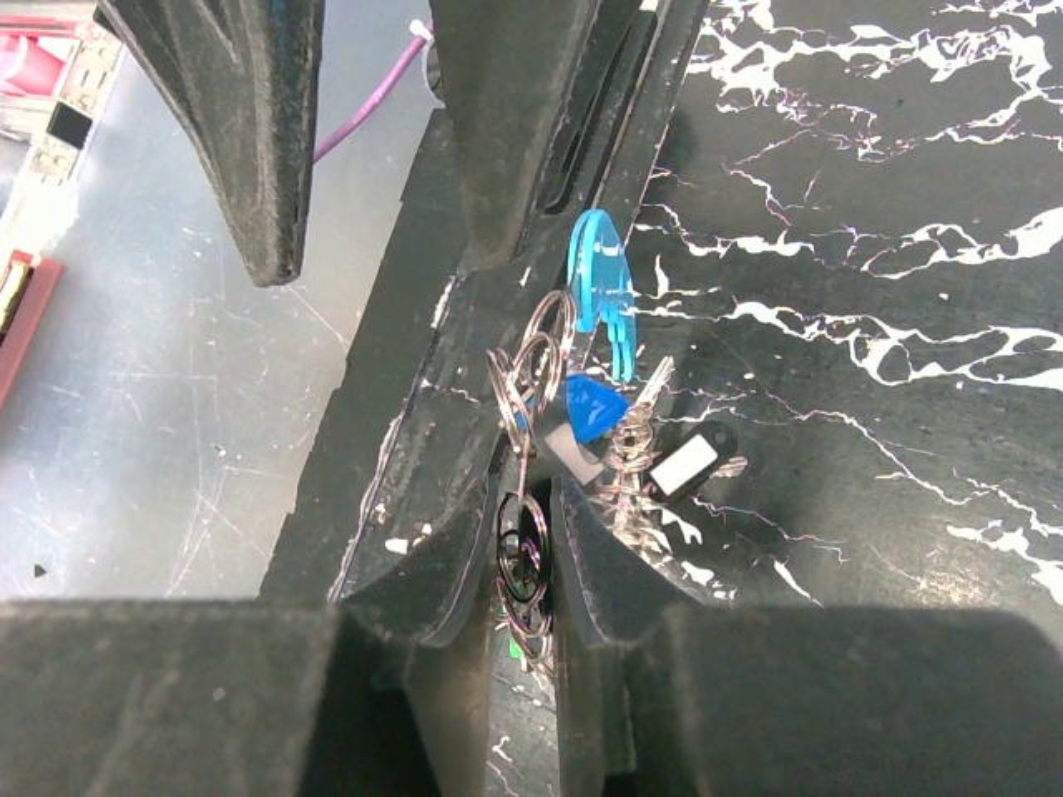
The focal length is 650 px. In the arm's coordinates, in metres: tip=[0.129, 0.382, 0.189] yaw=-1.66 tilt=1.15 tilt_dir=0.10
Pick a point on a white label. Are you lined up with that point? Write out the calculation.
White label: at (695, 455)
Spot straight below the gripper: (670, 532)
Error right in the picture ~ 0.013 m
Error up in the picture ~ 0.034 m
Picture right, in the arm's axes = (cos(yaw), sin(yaw)) = (cos(-1.66), sin(-1.66)) = (-0.089, -0.996)
Picture up, in the arm's axes = (-sin(yaw), cos(yaw)) = (0.996, -0.089)
Move = error right * picture right + error up * picture up = 0.013 * (-0.089, -0.996) + 0.034 * (0.996, -0.089) = (0.033, -0.016) m
New position = tip + move = (0.129, 0.382) + (0.033, -0.016) = (0.162, 0.366) m
Distance to move = sqrt(0.033**2 + (-0.016)**2) = 0.037 m
Lined up (within 0.02 m)? 0.037 >= 0.02, so no
